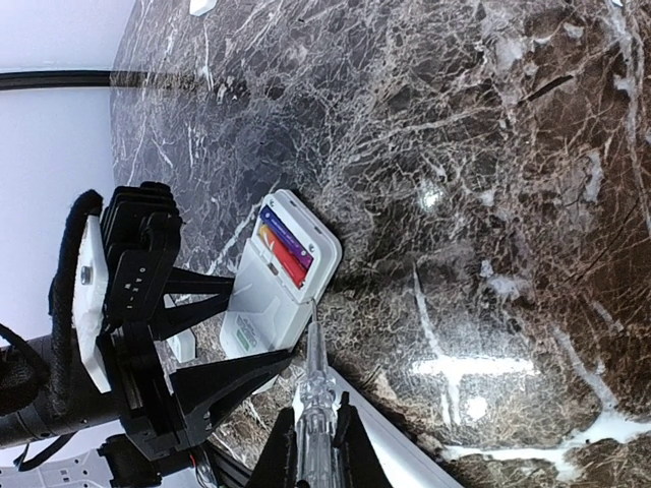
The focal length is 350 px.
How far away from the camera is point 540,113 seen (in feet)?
0.293

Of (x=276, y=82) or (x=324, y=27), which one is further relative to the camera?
(x=276, y=82)

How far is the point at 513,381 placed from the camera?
0.350 feet

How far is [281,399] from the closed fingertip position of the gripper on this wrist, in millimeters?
149

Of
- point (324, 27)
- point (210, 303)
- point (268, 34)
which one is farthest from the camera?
point (210, 303)

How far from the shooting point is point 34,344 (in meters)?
0.137

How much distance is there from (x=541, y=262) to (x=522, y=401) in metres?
0.052

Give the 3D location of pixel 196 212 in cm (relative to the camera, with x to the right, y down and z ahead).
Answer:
(-10.3, -2.7, 29.0)

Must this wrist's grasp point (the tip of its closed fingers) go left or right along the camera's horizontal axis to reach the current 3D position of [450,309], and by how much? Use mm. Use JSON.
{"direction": "right", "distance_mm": 51}

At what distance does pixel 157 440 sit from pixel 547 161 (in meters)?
0.199

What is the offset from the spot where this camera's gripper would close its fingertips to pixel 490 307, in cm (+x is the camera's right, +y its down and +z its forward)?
(6.2, -3.0, 1.9)

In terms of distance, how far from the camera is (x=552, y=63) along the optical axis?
82mm

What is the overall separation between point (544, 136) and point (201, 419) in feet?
0.618

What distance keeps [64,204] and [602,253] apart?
77.3cm

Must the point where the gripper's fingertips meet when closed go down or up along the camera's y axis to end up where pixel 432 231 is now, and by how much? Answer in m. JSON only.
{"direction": "up", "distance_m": 0.057}

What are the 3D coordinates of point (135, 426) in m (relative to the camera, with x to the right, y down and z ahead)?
(-0.079, 0.080, 0.125)

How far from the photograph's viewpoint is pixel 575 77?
0.078 m

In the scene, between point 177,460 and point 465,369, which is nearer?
point 465,369

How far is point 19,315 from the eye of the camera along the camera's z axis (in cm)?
48.3

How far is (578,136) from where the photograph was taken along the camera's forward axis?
81 millimetres

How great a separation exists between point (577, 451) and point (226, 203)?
250 millimetres

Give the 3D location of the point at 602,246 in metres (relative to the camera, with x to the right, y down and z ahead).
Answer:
(0.086, 0.001, 0.080)

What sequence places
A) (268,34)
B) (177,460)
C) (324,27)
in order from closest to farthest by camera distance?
1. (324,27)
2. (268,34)
3. (177,460)

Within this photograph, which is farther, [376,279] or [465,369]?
[376,279]

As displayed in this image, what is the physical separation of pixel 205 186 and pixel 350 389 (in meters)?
0.192

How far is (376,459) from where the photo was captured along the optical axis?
0.207 ft

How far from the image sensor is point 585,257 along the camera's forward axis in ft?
0.279
